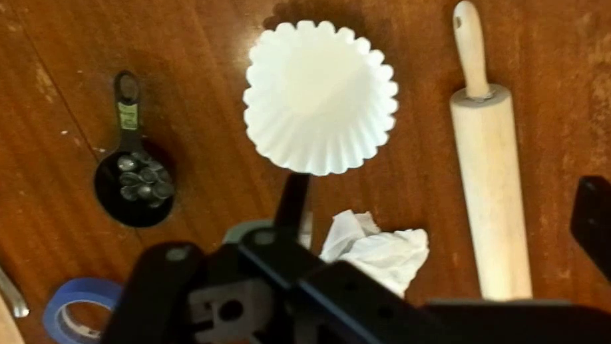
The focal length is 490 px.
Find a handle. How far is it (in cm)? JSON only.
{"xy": [464, 19], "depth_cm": 43.5}
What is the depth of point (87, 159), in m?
0.524
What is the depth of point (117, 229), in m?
0.565
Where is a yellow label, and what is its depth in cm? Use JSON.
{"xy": [127, 110], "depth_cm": 46.0}
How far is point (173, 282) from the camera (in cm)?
9.8
